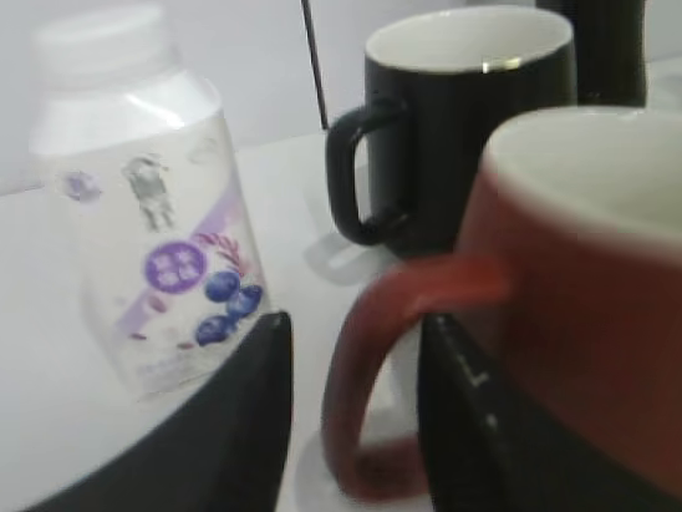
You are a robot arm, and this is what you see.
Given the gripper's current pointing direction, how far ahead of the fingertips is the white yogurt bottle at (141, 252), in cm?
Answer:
Approximately 7.0 cm
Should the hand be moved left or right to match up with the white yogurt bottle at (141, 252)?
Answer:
Left
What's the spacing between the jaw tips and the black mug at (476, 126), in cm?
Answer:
Approximately 12.2 cm
